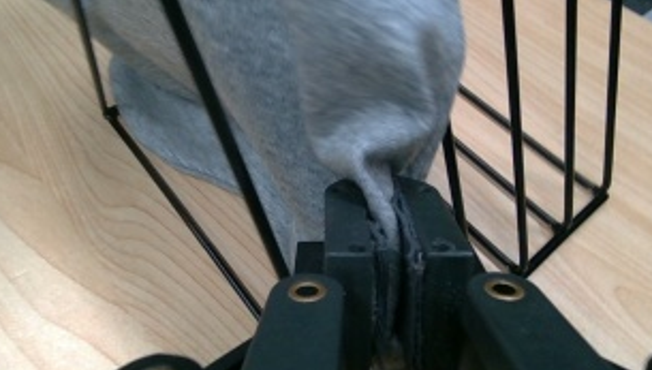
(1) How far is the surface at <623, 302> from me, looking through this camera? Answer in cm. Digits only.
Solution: 19.2
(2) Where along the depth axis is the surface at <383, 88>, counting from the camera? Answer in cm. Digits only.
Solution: 9.9
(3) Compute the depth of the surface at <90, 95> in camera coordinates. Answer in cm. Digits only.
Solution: 24.7
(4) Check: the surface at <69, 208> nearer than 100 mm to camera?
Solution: nope
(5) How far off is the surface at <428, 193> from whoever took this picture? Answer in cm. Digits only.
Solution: 9.8
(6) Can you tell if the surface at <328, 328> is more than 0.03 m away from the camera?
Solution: yep
